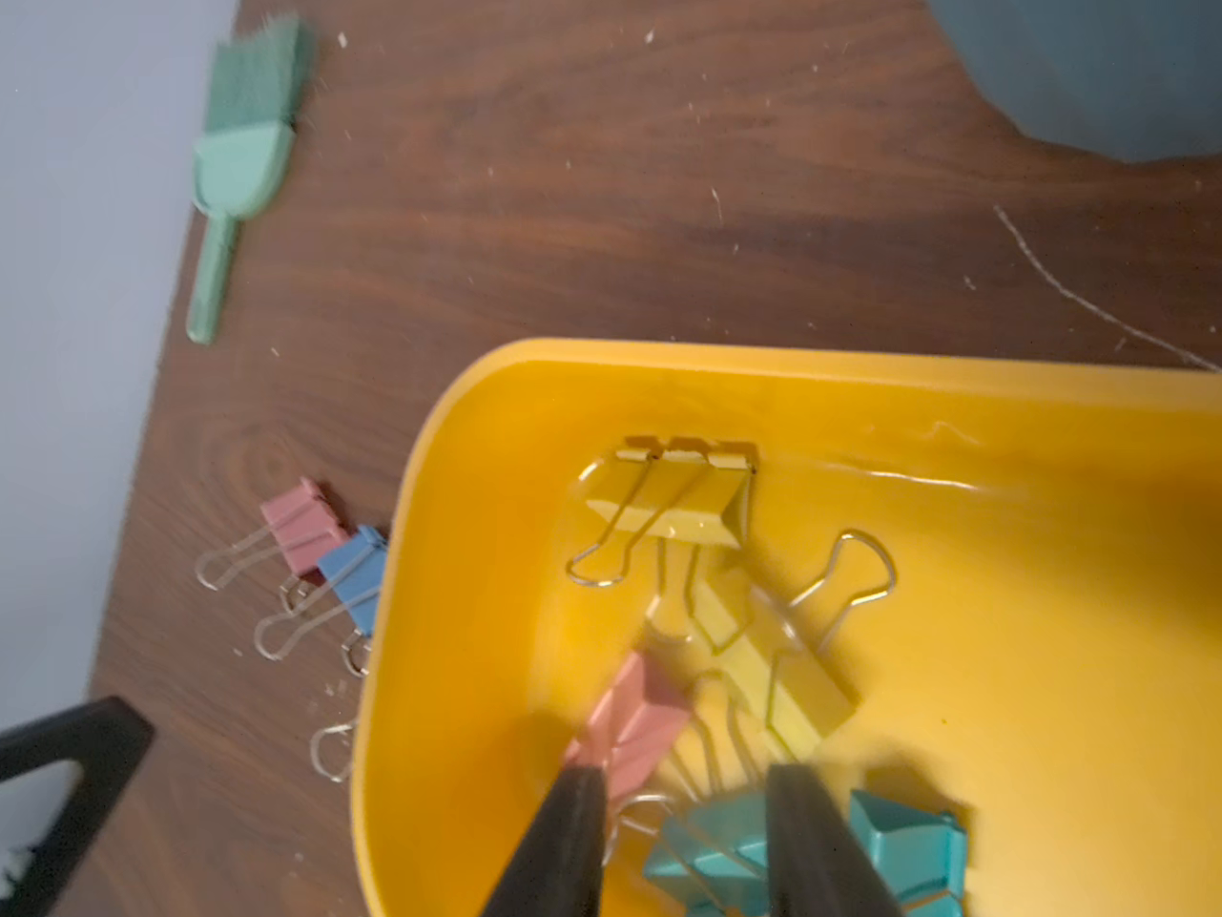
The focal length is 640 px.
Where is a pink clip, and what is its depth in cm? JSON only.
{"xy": [636, 723], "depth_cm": 19.4}
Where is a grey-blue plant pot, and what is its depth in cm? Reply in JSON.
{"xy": [1157, 27], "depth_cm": 10.3}
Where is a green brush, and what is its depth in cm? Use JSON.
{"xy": [260, 67], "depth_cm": 42.7}
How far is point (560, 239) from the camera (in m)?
0.27
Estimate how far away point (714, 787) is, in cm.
19.6
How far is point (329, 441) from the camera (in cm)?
33.6
